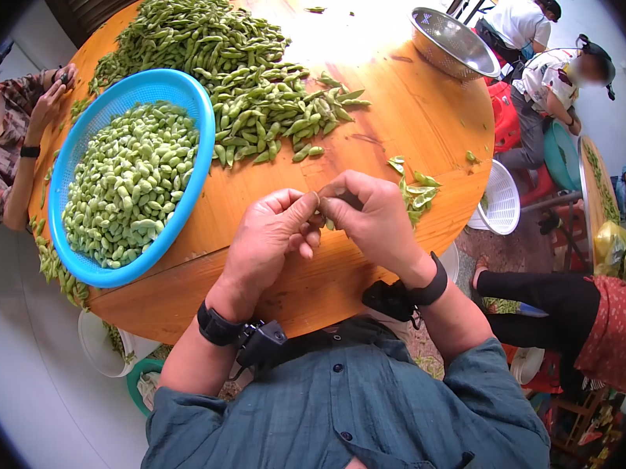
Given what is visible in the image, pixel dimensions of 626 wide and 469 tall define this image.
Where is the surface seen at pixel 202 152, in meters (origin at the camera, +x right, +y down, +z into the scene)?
(-0.110, -0.082, 0.211)

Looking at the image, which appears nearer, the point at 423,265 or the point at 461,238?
the point at 423,265

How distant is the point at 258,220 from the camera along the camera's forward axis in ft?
0.757

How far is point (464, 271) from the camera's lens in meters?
1.143

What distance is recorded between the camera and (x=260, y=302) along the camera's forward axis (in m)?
0.289

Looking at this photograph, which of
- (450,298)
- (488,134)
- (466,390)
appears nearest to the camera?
(466,390)

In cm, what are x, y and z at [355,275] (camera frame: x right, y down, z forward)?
(5.6, 5.4, 31.2)

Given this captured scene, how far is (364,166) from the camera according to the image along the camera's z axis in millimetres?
324

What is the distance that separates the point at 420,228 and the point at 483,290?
110.2cm

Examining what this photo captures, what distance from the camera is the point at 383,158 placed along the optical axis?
0.328m

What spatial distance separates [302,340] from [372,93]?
1.370 ft

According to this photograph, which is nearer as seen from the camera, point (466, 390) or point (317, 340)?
point (466, 390)

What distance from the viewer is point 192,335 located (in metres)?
0.222

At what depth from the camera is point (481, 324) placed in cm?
23.9

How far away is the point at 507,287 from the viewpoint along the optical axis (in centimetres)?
94.2

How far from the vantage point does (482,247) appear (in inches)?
46.51

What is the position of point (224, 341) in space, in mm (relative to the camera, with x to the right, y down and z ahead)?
(-92, 111, 220)

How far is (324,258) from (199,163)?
0.185 metres

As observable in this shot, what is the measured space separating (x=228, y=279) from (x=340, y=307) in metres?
0.154

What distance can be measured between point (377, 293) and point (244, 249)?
0.154 metres

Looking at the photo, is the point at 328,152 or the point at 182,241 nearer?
the point at 182,241

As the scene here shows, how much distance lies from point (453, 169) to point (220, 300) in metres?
0.388

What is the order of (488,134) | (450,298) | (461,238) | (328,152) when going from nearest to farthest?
1. (450,298)
2. (328,152)
3. (488,134)
4. (461,238)
